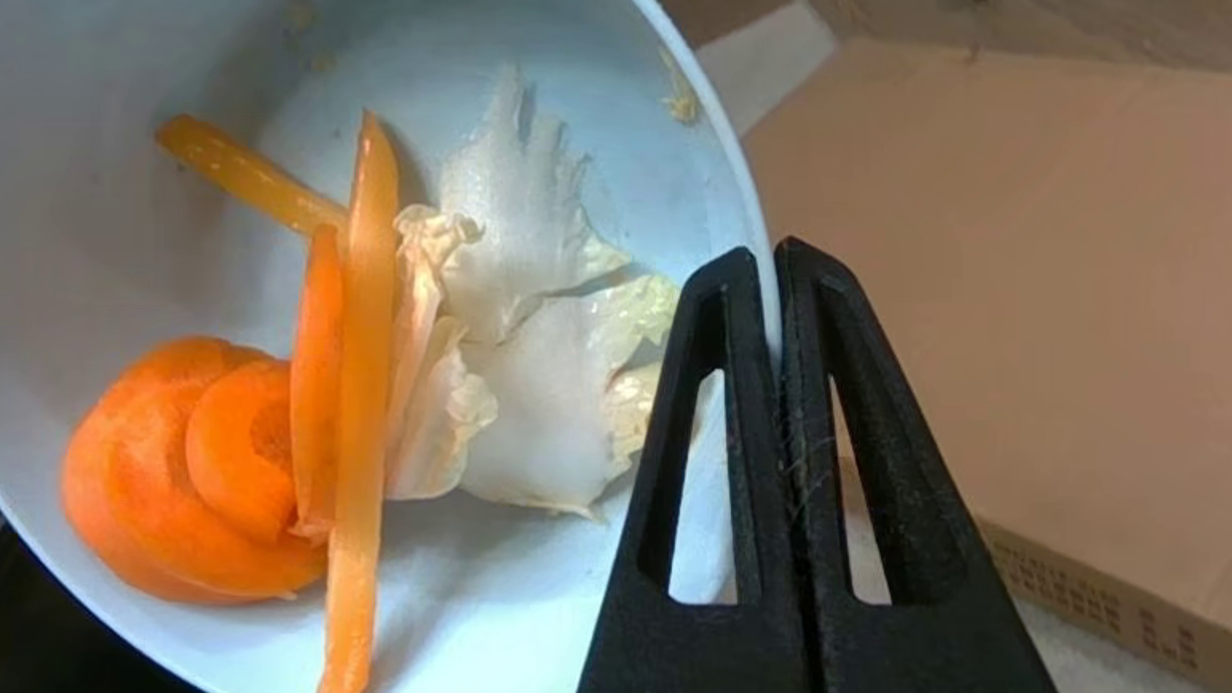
How long is the round carrot slice at (x=238, y=433) at its longest point? [inches] Reply in plain English.
The length of the round carrot slice at (x=238, y=433) is about 1.0 inches.
the depth at the round carrot slice at (x=238, y=433)? [inches] Reply in plain English.
Seen from the camera, the round carrot slice at (x=238, y=433) lies at a depth of 6.3 inches.
